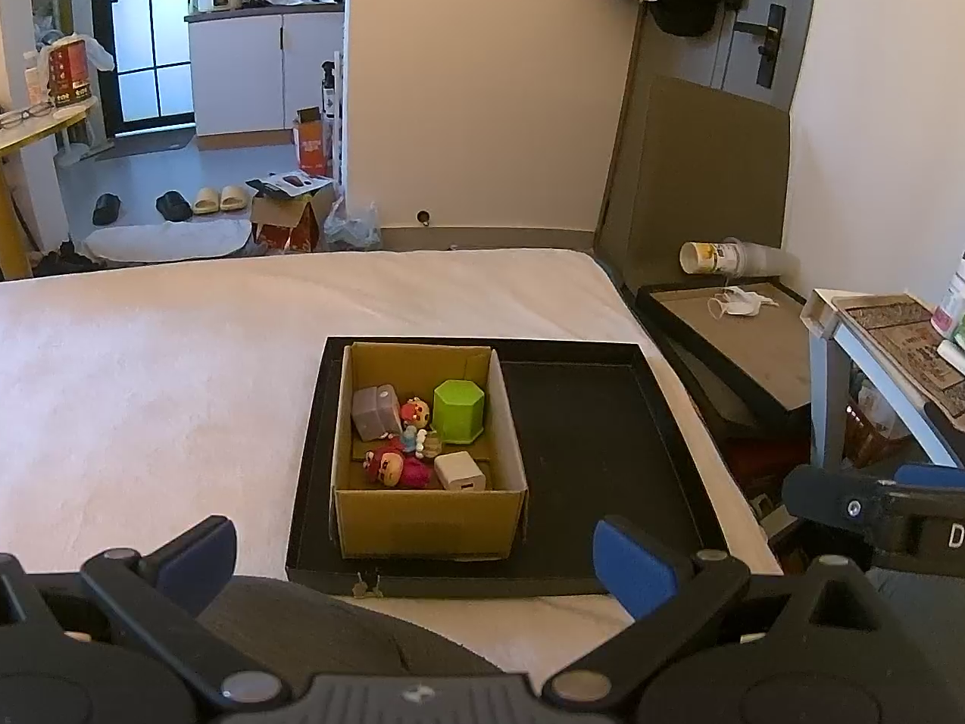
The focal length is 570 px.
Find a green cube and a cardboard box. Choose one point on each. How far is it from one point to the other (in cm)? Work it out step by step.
Green cube: at (456, 401), depth ≈ 57.4 cm
Cardboard box: at (380, 521), depth ≈ 44.8 cm
Difference in the image plane ≈ 11.7 cm
Depth difference = 57.4 - 44.8 = 12.6 cm
Straight-line distance = √(difference in the image plane² + depth difference²) = √(11.7² + 12.6²) = 17.2 cm
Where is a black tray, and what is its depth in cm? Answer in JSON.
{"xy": [599, 439], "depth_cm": 63.4}
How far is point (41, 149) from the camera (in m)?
1.578
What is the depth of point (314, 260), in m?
0.913
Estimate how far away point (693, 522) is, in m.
0.543
